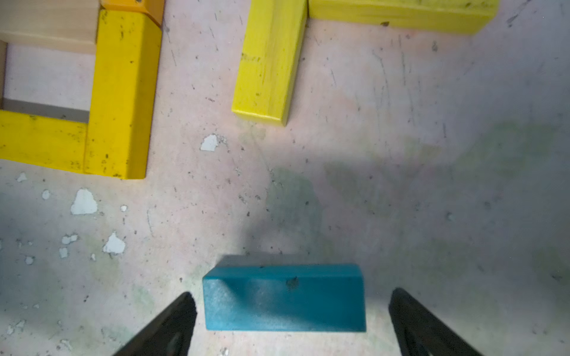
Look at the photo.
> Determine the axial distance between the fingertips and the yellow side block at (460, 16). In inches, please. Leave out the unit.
2.5
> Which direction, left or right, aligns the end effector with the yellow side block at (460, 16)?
right
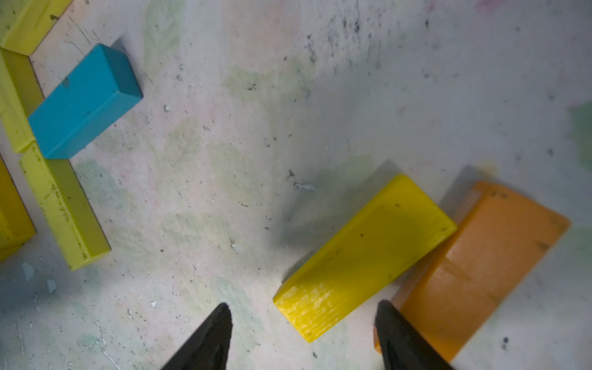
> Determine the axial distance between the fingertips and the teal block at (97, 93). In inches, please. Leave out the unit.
3.2
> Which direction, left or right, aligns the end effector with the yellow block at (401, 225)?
right
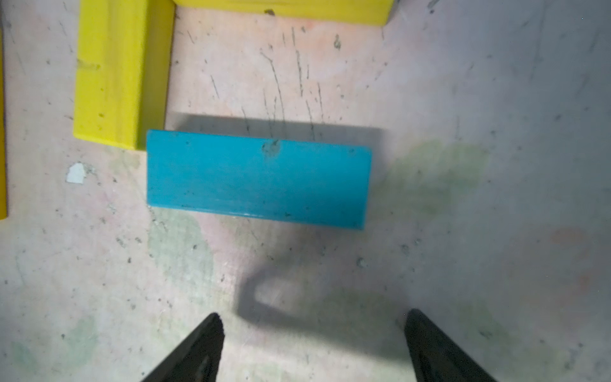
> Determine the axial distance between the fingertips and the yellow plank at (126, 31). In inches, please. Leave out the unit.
1.5
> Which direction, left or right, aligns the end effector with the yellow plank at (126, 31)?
left
